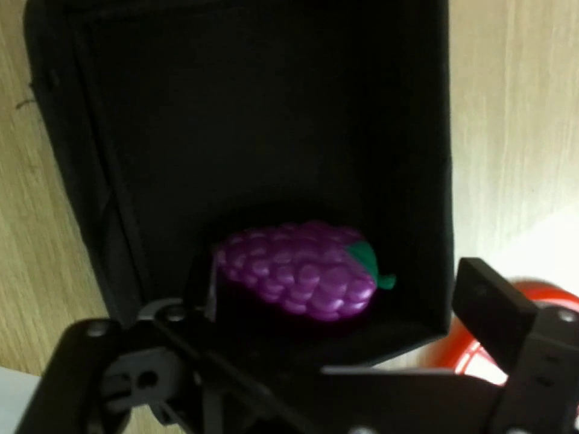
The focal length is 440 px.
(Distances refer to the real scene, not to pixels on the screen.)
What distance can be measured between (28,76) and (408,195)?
0.581 ft

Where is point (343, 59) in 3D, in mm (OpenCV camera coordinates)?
(26, -76, 216)

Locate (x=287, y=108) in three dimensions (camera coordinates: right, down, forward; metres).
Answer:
(-0.001, -0.053, 0.215)

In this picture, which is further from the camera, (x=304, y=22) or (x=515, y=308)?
(x=304, y=22)

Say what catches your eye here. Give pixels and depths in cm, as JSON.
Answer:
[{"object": "wall", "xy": [433, 199], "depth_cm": 19.9}, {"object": "black box", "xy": [231, 108], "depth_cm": 20.8}]

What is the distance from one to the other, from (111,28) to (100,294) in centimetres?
12.5

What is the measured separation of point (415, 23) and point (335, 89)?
4.8cm

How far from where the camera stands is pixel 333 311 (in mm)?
197

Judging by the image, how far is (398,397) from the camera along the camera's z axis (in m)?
0.09

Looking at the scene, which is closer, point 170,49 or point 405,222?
point 170,49

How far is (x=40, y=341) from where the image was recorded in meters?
0.22

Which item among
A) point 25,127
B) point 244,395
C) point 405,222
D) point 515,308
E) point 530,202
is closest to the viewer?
point 244,395

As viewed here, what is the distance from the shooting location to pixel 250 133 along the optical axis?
8.42 inches

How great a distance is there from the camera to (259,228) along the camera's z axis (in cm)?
21.0

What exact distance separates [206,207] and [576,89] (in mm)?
219

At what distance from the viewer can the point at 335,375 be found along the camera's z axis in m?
0.09

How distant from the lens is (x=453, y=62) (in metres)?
0.24

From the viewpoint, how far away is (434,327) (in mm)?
211
